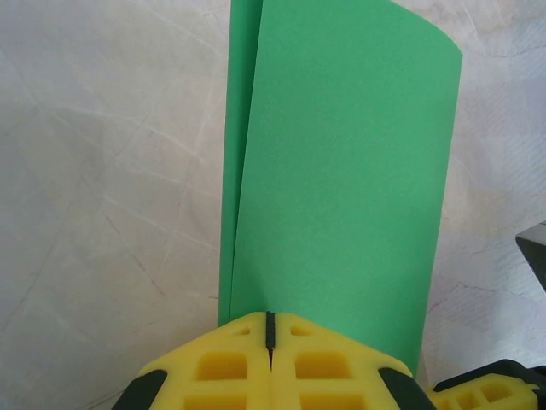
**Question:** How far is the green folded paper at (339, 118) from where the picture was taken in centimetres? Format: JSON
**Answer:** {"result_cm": 10.3}

